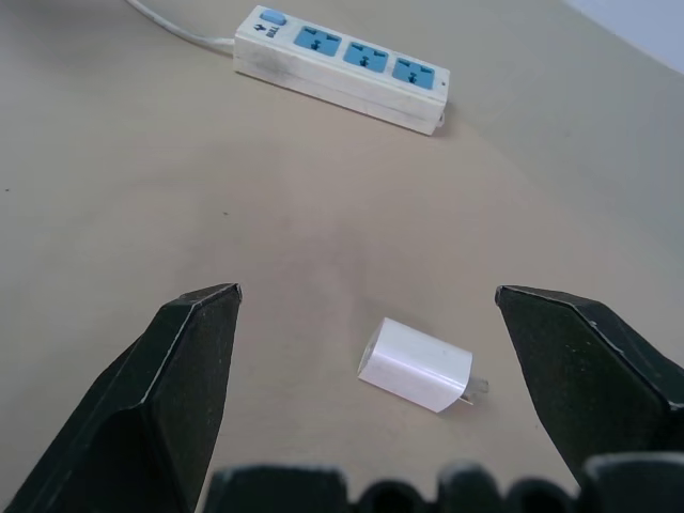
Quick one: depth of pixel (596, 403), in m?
0.068 meters
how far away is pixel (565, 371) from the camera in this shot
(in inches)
3.0 inches
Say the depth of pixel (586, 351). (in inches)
2.8 inches
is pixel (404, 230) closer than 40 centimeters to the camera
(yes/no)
Yes
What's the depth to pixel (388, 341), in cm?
20.2 centimeters
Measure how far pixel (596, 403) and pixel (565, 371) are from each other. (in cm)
0.8 centimeters
